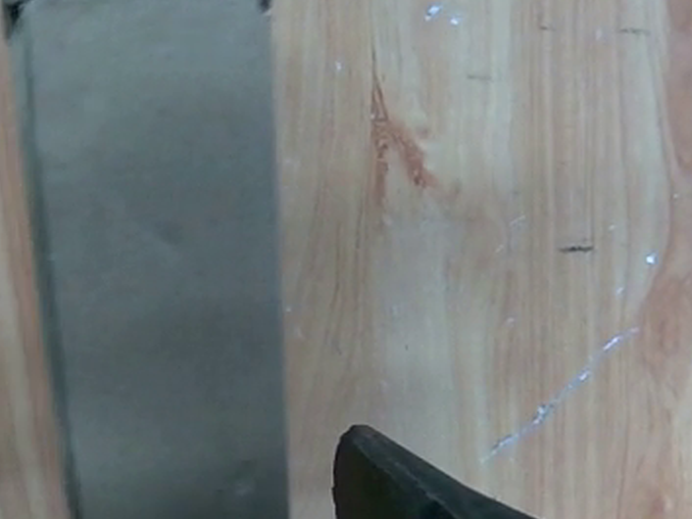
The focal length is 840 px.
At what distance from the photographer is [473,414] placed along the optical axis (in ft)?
0.65

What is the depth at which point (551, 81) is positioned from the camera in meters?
0.19

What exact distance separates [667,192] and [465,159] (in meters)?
0.05

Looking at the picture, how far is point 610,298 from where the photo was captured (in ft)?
0.66

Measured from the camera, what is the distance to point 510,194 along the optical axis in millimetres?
189

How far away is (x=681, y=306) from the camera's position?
0.21m

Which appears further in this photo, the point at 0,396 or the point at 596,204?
the point at 596,204

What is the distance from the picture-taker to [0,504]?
0.17m

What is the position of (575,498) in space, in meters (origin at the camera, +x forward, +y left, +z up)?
(0.211, -0.052, -0.057)

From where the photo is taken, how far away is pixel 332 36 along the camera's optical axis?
0.560 feet

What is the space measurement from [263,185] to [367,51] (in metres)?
0.09

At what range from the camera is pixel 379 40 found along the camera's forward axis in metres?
0.17

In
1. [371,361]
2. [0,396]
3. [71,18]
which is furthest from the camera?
[371,361]

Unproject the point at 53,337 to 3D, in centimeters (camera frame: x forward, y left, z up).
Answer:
(8.1, 2.9, -0.8)

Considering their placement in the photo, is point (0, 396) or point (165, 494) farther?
point (0, 396)

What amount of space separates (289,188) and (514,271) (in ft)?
0.17

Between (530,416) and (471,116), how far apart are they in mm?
69

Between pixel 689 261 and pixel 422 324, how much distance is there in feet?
0.20

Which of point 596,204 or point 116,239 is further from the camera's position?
point 596,204

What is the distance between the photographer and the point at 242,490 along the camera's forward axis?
94mm

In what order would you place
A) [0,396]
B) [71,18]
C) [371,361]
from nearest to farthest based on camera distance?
[71,18] < [0,396] < [371,361]

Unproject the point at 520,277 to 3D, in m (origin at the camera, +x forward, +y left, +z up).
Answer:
(0.194, -0.036, -0.004)

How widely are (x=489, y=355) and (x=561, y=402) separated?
2.2cm
